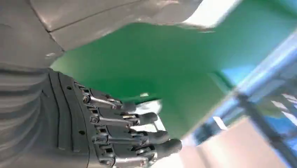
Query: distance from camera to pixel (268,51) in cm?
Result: 52.5
